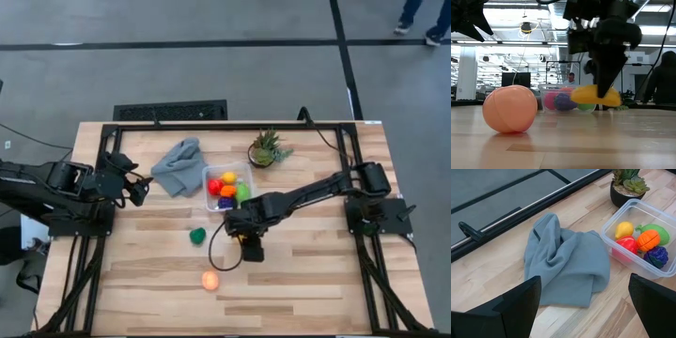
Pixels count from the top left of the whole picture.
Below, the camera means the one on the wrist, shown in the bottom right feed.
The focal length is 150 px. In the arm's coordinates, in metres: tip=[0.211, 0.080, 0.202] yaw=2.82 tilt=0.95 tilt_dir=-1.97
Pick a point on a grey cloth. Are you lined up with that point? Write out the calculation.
Grey cloth: pixel (564, 260)
Spot straight below the gripper: (564, 328)
Error right in the image ≈ -0.006 m
Error up in the image ≈ 0.104 m
Image right, in the arm's axes = (cos(yaw), sin(yaw)) = (cos(2.82), sin(2.82)) = (-0.949, 0.316)
Image up, in the arm's axes = (-sin(yaw), cos(yaw)) = (-0.316, -0.949)
Move = error right · image right + error up · image up = -0.006 · (-0.949, 0.316) + 0.104 · (-0.316, -0.949) = (-0.027, -0.101) m
Target = tip + move = (0.211, 0.080) + (-0.027, -0.101) = (0.184, -0.021) m
Distance to move = √((-0.027)² + (-0.101)²) = 0.105 m
Lined up (within 0.02 m)? 0.105 ≥ 0.02, so no
